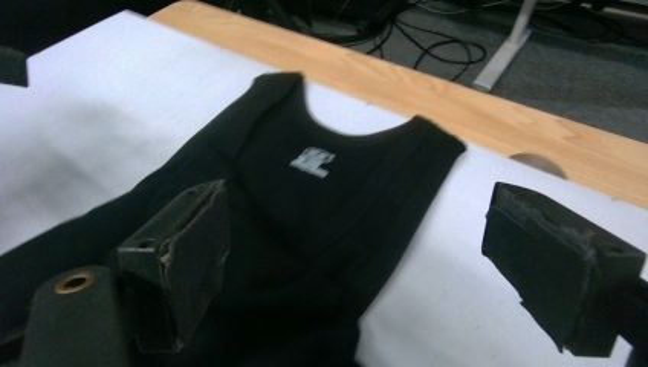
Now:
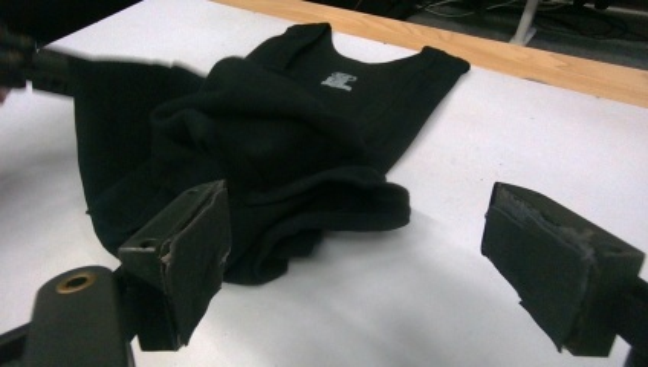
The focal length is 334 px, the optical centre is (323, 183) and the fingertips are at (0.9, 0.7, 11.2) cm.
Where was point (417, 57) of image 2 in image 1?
[406, 130]
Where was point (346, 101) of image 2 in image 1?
[319, 194]
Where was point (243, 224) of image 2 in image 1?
out of view
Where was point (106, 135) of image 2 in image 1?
out of view
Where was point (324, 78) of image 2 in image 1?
[295, 157]
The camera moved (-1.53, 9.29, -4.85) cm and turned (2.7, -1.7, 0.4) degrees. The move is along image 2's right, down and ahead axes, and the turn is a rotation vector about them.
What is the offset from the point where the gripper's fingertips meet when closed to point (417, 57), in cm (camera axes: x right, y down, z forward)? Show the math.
Match in image 1: (406, 130)
Lens distortion: small
With the camera's turn undone = (406, 130) rotated by (-2.7, 1.7, -0.4) degrees = (416, 145)
Disparity in y = 145 - 57 = 88 px
Pixels from centre = 145 - 183 = -38 px
Depth = (focal length · move down - pixels from centre · move ahead) / disparity = (334 · 9.29 - (-38) · (-4.85)) / 88 = (3102.86 - 184.3) / 88 = 2918.56 / 88 = 33.2 cm
Right of the camera ≈ 9.5 cm
Down from the camera ≈ -12.6 cm
Offset = (right, down, depth) - fingertips = (9.5, -12.6, 33.2) - (0.9, 0.7, 11.2) = (8.6, -13.3, 22.0) cm
Between the fingers? no
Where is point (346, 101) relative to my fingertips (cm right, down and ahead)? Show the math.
Match in image 1: (319, 194)
Lens distortion: small
With the camera's turn undone = (319, 194) rotated by (-2.7, 1.7, -0.4) degrees = (329, 210)
Disparity in y = 210 - 101 = 109 px
Pixels from centre = 210 - 183 = 27 px
Depth = (focal length · move down - pixels from centre · move ahead) / disparity = (334 · 9.29 - 27 · (-4.85)) / 109 = (3102.86 - (-130.95)) / 109 = 3233.81 / 109 = 29.7 cm
Right of the camera = (x - centre x) · depth / focal length = (346 - 323) · 29.7 / 334 = 2.0 cm
Down from the camera = (y - centre y) · depth / focal length = (101 - 183) · 29.7 / 334 = -7.3 cm
Offset = (right, down, depth) - fingertips = (2.0, -7.3, 29.7) - (0.9, 0.7, 11.2) = (1.1, -8.0, 18.5) cm
Between the fingers? no
